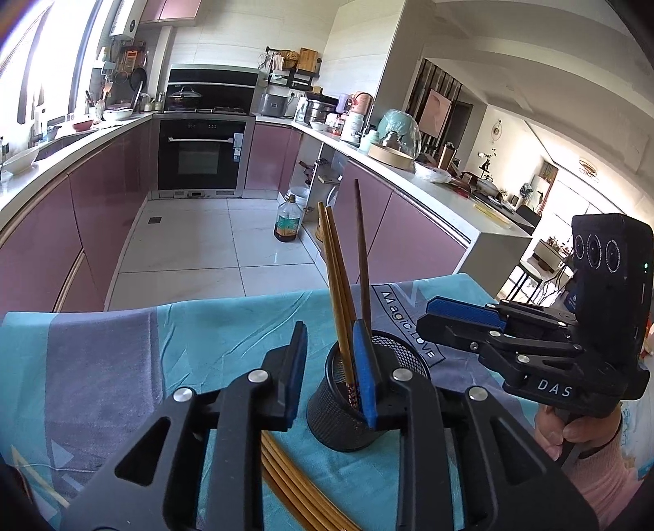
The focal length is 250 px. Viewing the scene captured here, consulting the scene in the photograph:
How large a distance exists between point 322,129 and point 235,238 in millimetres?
1001

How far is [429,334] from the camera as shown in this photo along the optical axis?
0.134 metres

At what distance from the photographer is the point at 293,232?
1.793m

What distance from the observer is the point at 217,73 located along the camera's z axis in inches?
65.72

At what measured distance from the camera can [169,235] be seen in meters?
1.509

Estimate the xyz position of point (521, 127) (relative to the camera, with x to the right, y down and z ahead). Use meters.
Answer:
(3.965, -2.821, 3.455)

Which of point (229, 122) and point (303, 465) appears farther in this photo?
point (229, 122)

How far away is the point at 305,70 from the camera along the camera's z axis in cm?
203.9

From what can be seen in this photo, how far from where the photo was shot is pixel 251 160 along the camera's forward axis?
2018mm

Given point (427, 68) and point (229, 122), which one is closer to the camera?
point (229, 122)

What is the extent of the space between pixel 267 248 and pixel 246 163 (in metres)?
0.891

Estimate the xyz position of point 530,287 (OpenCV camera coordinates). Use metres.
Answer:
(2.471, 0.293, 2.343)

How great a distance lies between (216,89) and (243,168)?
2.862ft

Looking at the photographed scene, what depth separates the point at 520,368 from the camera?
84 mm

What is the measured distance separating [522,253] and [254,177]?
6.971ft

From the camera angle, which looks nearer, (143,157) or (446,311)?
(446,311)

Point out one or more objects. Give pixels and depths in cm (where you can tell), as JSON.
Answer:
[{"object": "oil bottle", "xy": [288, 221], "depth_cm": 173.2}, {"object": "black mesh cup", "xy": [360, 409]}]

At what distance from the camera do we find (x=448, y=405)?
0.062 metres
